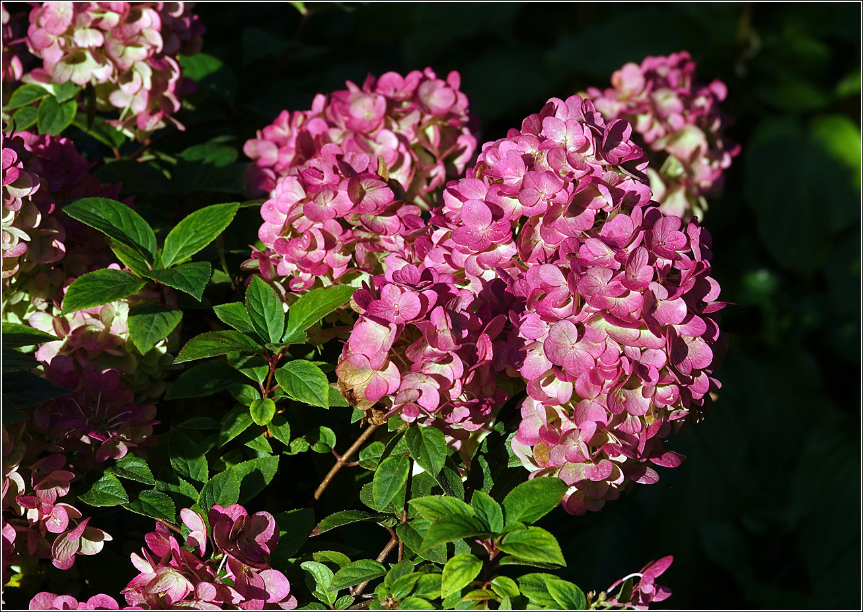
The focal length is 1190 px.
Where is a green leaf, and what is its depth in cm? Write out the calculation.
Location: (115, 223)
Edge pixels: (74, 201), (155, 246)
Size in pixels = sqrt((155 - 74)^2 + (246 - 201)^2) = 93 px
True size: about 5.2 cm
Distance from the camera = focal length * true size / size in pixels = 1190 * 5.2 / 93 = 66.5 cm
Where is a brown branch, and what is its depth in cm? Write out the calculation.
Location: (343, 462)
Edge pixels: (309, 504), (373, 425)
Size in pixels = sqrt((373 - 309)^2 + (504 - 425)^2) = 102 px
True size: about 5.6 cm
Distance from the camera = focal length * true size / size in pixels = 1190 * 5.6 / 102 = 65.3 cm
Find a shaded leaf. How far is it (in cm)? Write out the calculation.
Location: (151, 324)
Edge pixels: (131, 337), (178, 309)
Size in pixels = sqrt((178 - 131)^2 + (337 - 309)^2) = 55 px
True size: about 2.9 cm
Distance from the camera = focal length * true size / size in pixels = 1190 * 2.9 / 55 = 62.7 cm
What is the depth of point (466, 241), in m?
0.62
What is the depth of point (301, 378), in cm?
62.8
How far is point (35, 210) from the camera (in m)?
0.66
